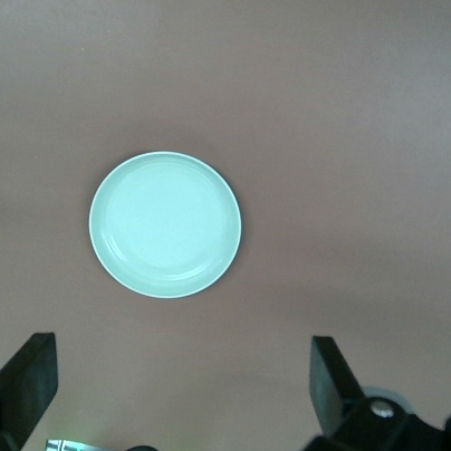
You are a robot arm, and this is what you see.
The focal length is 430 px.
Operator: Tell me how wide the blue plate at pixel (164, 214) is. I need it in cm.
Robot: 19.9 cm
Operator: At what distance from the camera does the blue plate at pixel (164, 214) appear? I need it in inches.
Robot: 22.9 in
